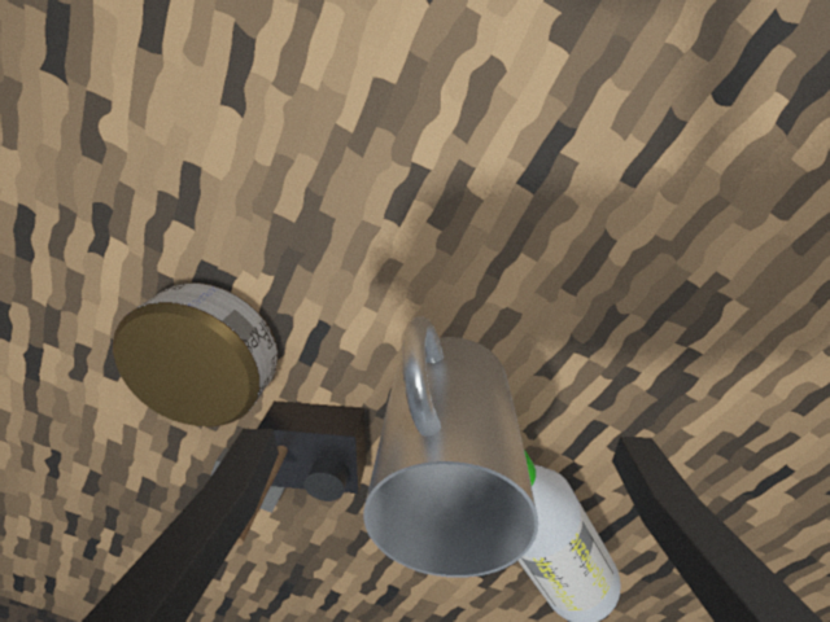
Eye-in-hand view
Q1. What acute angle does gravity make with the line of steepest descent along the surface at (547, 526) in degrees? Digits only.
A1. 54

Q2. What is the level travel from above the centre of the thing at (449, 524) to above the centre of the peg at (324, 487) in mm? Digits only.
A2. 93

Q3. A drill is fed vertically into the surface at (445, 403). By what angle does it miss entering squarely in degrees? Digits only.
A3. 90

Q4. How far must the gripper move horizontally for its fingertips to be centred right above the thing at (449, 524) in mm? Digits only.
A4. 65

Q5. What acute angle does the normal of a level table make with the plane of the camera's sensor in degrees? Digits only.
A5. 63

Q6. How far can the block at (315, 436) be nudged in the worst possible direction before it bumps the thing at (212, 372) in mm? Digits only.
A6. 12

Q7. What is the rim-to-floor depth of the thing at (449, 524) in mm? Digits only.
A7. 93

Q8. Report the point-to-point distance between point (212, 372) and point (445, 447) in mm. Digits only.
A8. 142

